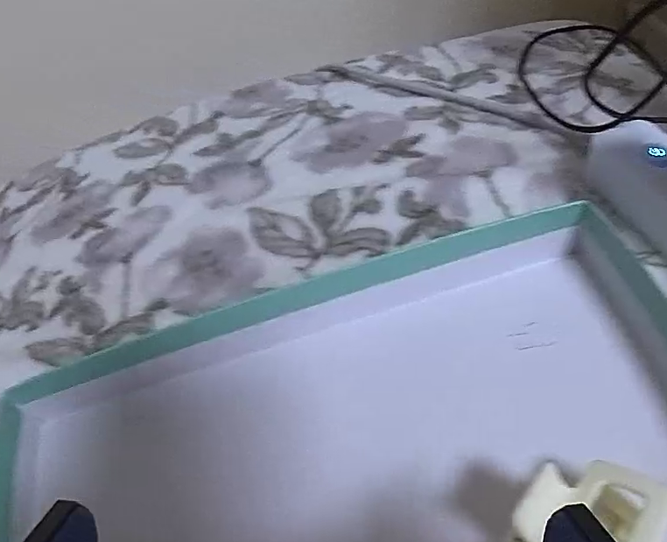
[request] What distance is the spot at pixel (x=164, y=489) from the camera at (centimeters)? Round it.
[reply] roughly 20 centimeters
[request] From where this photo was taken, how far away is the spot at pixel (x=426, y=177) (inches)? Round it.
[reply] roughly 12 inches
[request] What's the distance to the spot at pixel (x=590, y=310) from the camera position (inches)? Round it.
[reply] roughly 9 inches
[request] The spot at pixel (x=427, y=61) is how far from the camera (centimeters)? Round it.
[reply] roughly 40 centimeters
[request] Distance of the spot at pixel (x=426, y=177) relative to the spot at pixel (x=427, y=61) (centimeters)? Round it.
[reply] roughly 16 centimeters
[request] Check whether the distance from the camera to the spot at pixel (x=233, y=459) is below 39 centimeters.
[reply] yep
